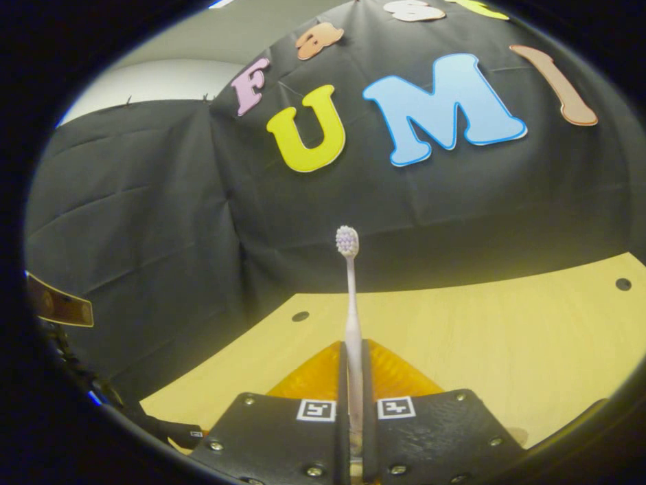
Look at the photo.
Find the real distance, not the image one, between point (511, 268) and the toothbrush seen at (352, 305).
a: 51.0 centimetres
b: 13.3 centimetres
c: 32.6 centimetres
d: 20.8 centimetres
a: 51.0 centimetres
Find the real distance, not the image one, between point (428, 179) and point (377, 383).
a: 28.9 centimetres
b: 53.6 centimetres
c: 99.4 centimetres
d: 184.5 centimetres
b: 53.6 centimetres
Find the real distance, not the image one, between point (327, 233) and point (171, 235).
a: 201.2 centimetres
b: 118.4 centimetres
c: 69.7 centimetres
c: 69.7 centimetres
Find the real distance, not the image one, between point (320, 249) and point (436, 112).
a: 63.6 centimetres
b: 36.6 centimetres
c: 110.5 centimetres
a: 63.6 centimetres
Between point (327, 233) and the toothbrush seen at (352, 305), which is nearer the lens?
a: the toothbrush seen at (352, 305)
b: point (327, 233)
a: the toothbrush seen at (352, 305)
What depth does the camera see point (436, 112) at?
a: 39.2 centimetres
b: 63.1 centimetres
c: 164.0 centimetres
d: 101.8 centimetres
a: 39.2 centimetres
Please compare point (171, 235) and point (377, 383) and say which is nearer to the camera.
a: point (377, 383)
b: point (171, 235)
a: point (377, 383)
